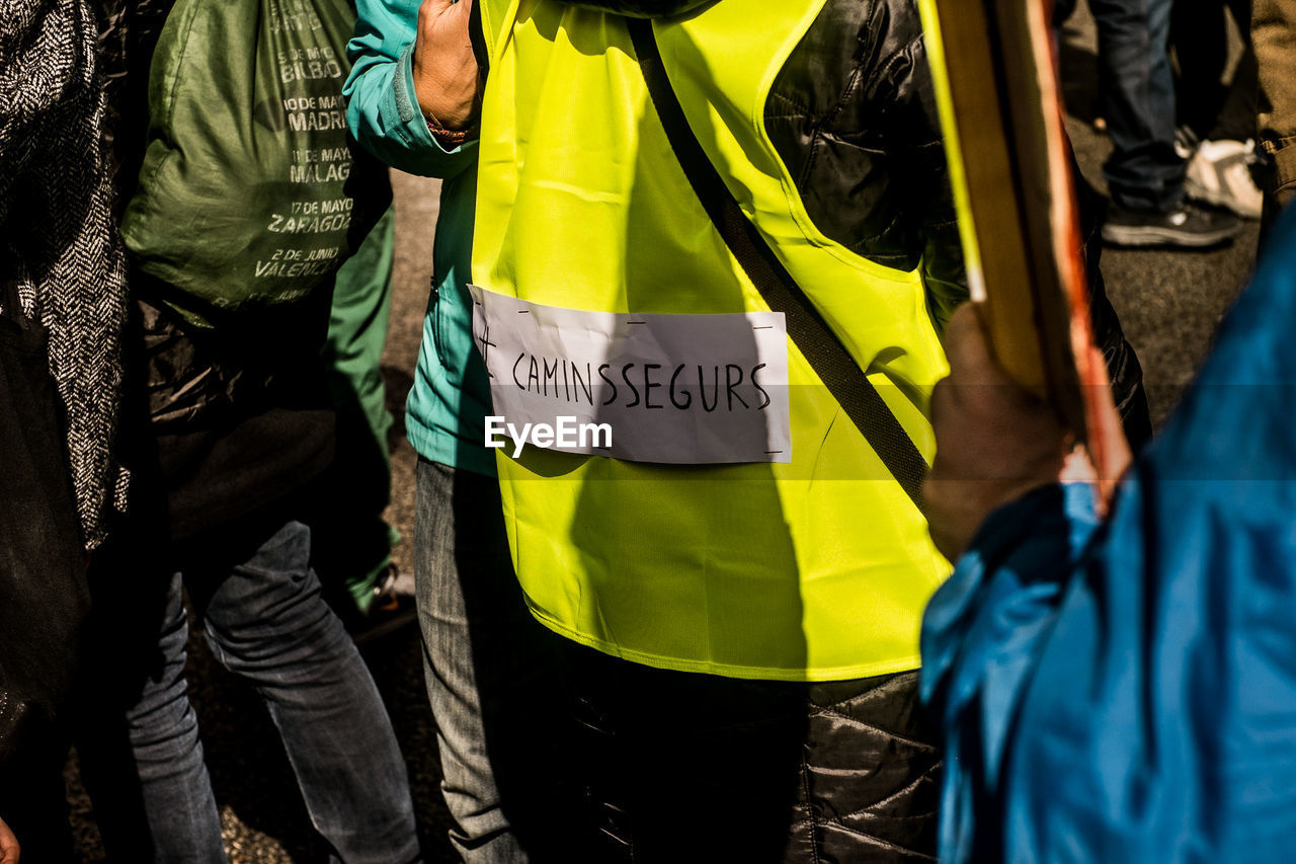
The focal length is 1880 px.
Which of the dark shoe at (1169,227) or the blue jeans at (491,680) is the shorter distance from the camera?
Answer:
The blue jeans
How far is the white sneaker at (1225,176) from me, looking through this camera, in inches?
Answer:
About 140.4 in
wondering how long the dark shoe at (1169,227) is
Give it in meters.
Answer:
About 0.255 m
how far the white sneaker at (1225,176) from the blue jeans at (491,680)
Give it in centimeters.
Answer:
About 219.2 cm
